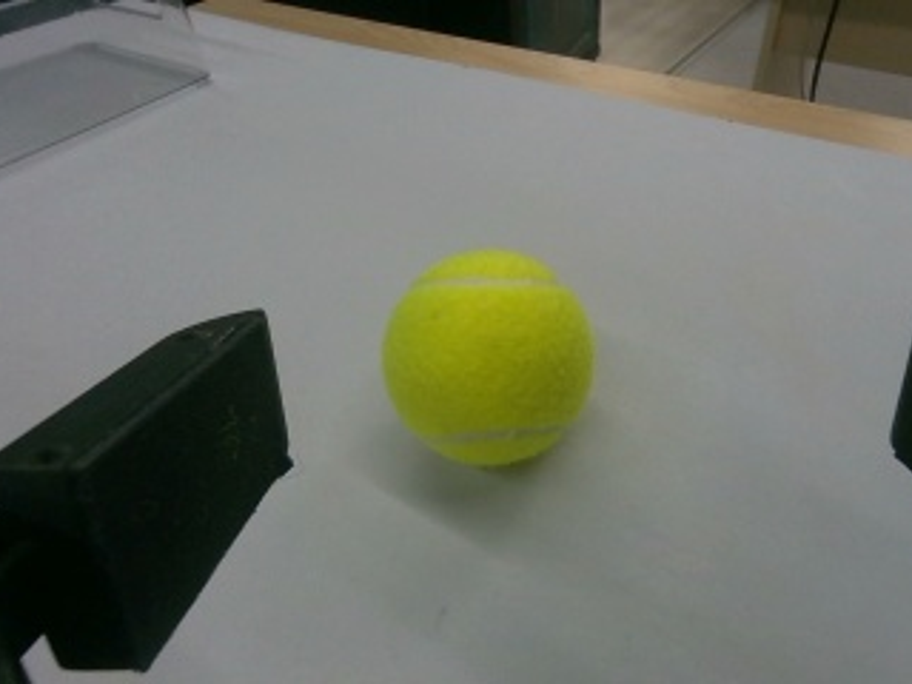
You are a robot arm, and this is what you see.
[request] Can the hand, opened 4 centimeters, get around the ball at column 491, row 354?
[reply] no
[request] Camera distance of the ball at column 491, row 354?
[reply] 16.8 centimeters
